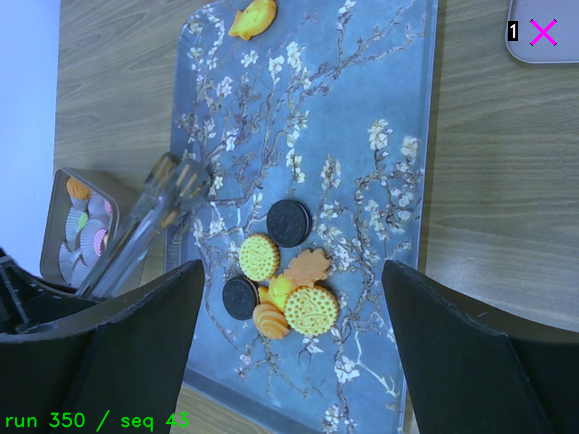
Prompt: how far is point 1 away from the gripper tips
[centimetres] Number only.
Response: 23.9

